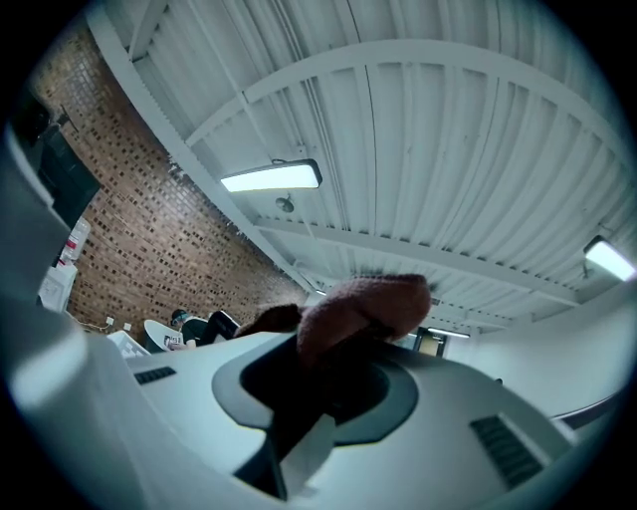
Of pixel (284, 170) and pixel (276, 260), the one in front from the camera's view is pixel (284, 170).
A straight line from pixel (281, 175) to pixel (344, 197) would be 0.76 metres long.
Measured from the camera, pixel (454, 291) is 2.02 metres away.
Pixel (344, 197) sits 1.52 metres from the camera.
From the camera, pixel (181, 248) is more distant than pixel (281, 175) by 0.63 metres.
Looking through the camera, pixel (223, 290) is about 2.35 metres away.
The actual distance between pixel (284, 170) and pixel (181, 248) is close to 1.81 metres.
